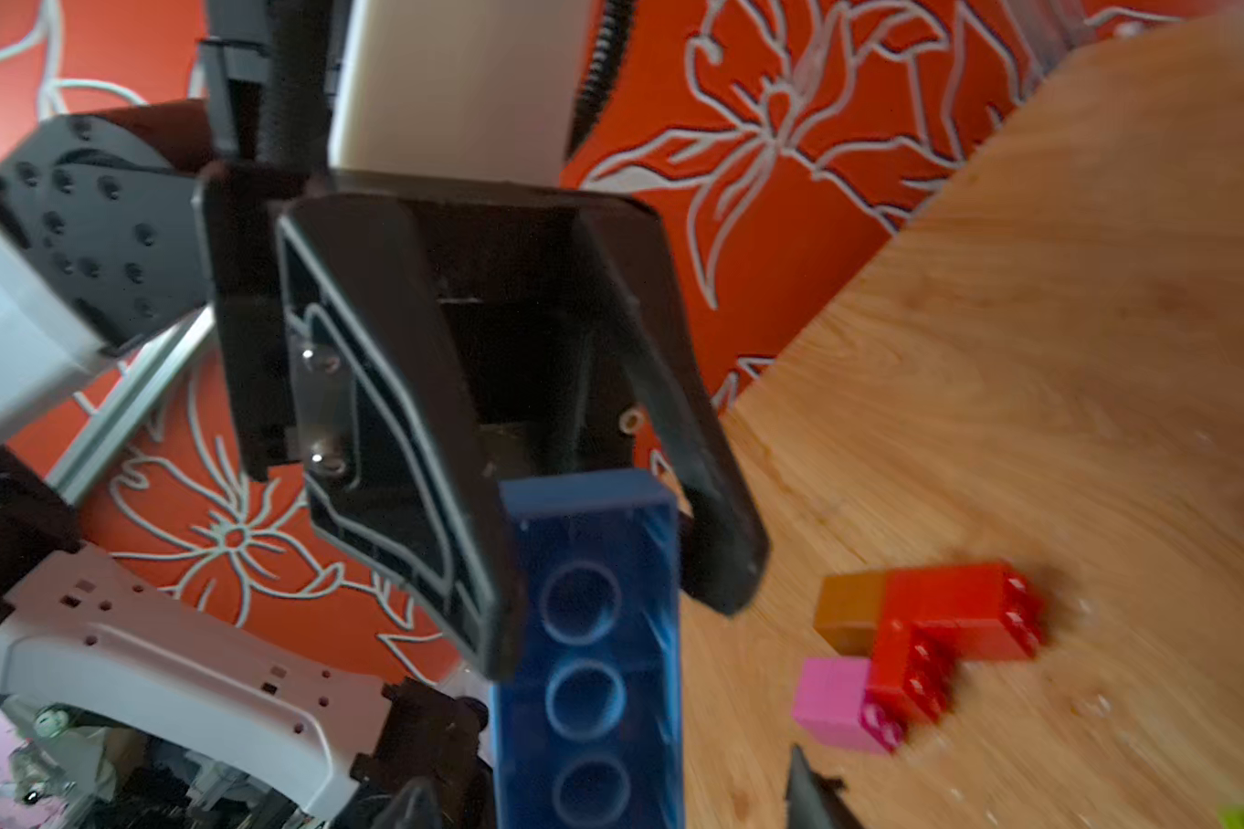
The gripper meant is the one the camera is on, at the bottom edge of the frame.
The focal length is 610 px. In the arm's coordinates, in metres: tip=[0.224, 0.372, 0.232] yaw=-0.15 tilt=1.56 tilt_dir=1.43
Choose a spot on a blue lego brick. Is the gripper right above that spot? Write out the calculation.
Blue lego brick: pixel (586, 712)
Spot straight below the gripper: below the image
Offset right in the image ≈ -0.006 m
Offset up in the image ≈ 0.019 m
Image right, in the arm's axes = (cos(yaw), sin(yaw)) = (cos(-0.15), sin(-0.15)) = (0.989, -0.149)
Image up, in the arm's axes = (-sin(yaw), cos(yaw)) = (0.149, 0.989)
Move = offset right × image right + offset up × image up = -0.006 × (0.989, -0.149) + 0.019 × (0.149, 0.989) = (-0.003, 0.020) m
New position = tip + move = (0.224, 0.372) + (-0.003, 0.020) = (0.221, 0.392) m
Distance to move = √((-0.003)² + 0.020²) = 0.02022 m
Lined up (within 0.02 m)? 0.02022 ≥ 0.02, so no
